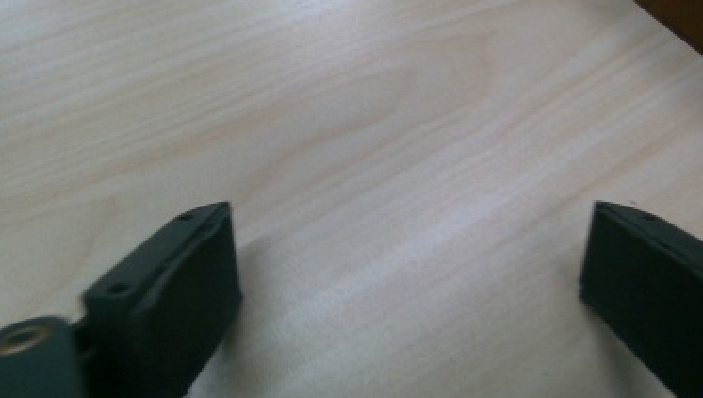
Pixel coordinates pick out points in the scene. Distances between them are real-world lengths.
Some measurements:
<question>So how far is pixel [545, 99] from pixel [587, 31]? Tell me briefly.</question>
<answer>That's roughly 0.037 m.</answer>
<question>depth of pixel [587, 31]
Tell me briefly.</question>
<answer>About 0.139 m.</answer>
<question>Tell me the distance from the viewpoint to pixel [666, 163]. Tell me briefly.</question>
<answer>I'd say 0.113 m.</answer>
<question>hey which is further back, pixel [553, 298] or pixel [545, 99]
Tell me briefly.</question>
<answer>That would be pixel [545, 99].</answer>
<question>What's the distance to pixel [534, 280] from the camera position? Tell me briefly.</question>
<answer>Maybe 0.100 m.</answer>
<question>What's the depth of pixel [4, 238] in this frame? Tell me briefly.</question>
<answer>It's about 0.109 m away.</answer>
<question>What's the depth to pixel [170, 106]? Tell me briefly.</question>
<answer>Estimated at 0.130 m.</answer>
